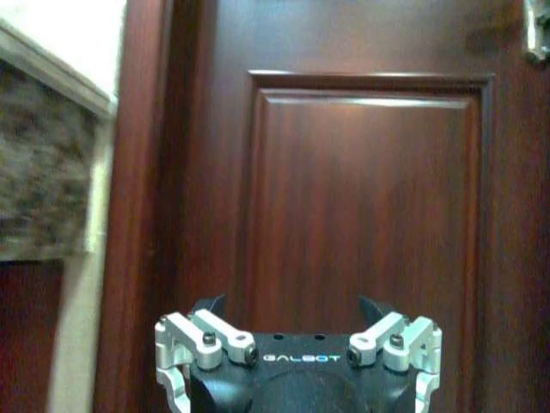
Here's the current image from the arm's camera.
### Distance of point <228, 194> from the lens (inches)?
about 21.1 inches

### Is the gap between the camera and point <147, 110> smaller than 40 inches?
yes

### Quick one: depth of point <223, 218> (inches)?
about 21.0 inches

### Quick one: depth of point <318, 36> (inches)?
about 21.2 inches

### i need the depth for point <152, 27>
Report lengths in inches.
about 18.4 inches

### Range to point <171, 196> (inches)?
about 19.7 inches

### What's the depth to point <215, 75> (inches)?
about 21.9 inches

### how far point <215, 75> from point <228, 194>
Report lengths in inches.
about 7.1 inches

